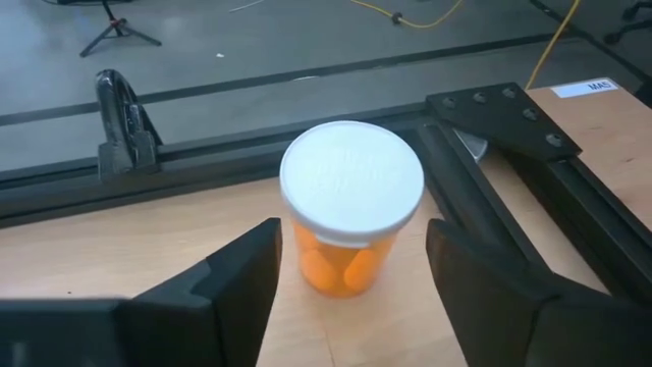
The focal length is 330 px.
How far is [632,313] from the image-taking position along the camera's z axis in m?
0.043

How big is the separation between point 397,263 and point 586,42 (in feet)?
8.348

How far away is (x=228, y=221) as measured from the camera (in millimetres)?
169

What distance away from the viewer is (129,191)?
0.169 meters

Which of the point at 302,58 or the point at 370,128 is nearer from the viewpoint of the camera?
the point at 370,128

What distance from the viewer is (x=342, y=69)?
5.656 feet

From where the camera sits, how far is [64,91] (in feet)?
5.188

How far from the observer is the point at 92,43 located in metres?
1.805

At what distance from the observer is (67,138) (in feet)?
4.528

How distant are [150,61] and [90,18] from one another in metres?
0.704

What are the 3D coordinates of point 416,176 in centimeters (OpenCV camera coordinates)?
(3.0, -0.2, 10.8)

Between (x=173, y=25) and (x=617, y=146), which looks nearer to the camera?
(x=617, y=146)

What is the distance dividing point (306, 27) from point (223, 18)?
0.520m

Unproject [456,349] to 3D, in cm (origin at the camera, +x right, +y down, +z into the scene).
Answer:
(5.4, 6.8, 13.4)

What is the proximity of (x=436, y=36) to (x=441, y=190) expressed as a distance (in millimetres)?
2125

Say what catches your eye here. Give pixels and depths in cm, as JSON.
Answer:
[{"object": "capped pill bottle", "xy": [351, 208], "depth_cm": 10.1}]

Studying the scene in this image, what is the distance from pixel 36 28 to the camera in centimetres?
195.5

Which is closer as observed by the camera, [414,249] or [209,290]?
[209,290]
